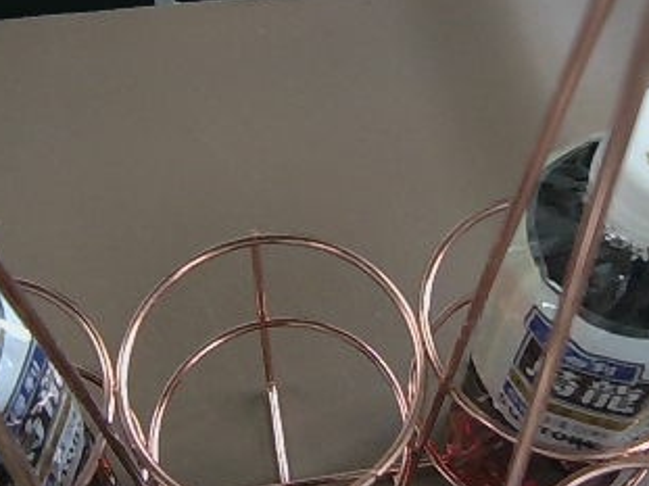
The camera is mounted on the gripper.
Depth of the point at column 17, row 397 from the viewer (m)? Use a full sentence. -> Seen from the camera, the point at column 17, row 397 lies at a depth of 0.212 metres.
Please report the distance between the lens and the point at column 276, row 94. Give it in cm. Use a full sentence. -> In this image, the depth of the point at column 276, row 94 is roughly 47.5 centimetres.
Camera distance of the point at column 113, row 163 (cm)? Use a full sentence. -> Measured from the camera, the point at column 113, row 163 is 45.4 centimetres away.
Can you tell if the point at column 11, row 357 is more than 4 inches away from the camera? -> Yes.
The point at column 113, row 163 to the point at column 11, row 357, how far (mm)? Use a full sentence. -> distance from the point at column 113, row 163 to the point at column 11, row 357 is roughly 253 millimetres
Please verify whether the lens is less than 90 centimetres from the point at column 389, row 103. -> Yes.
